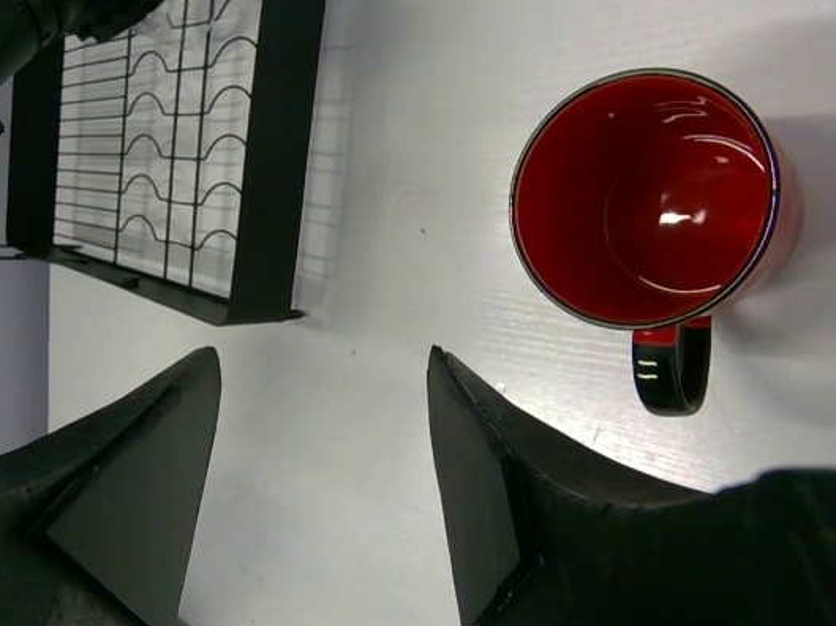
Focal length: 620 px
[request] how far is the dish rack at (x=160, y=139) away from the gripper tips
Reply in plain English.
[reply] It measures 43.8 centimeters.
[request] Tell me whether the red mug at (x=658, y=204) is left or right of the end effector. Reply in plain English.
[reply] I'd say right.
[request] What's the remaining forward stroke to the red mug at (x=658, y=204)? Reply in plain English.
[reply] Roughly 12.4 centimeters.
